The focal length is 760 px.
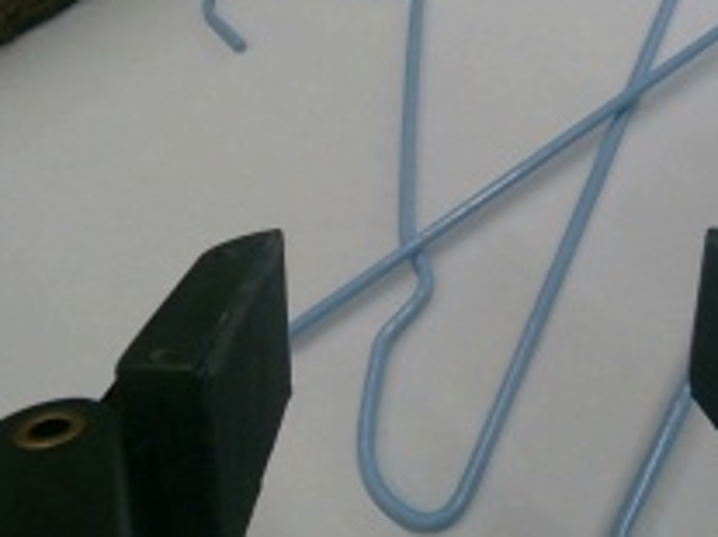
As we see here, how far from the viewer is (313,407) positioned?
8.50 inches

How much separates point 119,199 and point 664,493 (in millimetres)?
211

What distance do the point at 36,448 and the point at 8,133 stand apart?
0.963ft

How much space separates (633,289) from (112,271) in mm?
172

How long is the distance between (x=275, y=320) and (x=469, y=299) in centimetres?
13.3

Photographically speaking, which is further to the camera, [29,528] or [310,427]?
[310,427]

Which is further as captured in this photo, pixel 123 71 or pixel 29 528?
pixel 123 71

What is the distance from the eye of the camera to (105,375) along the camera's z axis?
0.243 m

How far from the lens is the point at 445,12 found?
29.4 cm

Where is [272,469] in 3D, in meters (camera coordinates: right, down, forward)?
(-0.023, 0.055, 0.209)

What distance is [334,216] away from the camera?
252 millimetres

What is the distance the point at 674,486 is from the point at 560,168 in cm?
10.5

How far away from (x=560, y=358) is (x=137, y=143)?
0.614 feet

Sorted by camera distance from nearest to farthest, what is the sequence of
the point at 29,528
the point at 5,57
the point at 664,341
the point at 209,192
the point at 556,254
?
the point at 29,528
the point at 664,341
the point at 556,254
the point at 209,192
the point at 5,57

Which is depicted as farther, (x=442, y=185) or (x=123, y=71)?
(x=123, y=71)

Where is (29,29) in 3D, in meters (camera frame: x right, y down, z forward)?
(-0.154, -0.113, 0.364)

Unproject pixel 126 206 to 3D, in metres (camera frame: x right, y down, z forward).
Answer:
(-0.084, -0.023, 0.283)

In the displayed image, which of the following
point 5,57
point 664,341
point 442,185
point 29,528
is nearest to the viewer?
point 29,528

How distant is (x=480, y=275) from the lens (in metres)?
0.224

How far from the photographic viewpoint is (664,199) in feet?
0.719

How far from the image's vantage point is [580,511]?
179 millimetres

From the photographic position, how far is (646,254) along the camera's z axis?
211 mm

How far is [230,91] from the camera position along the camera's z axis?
30.2cm
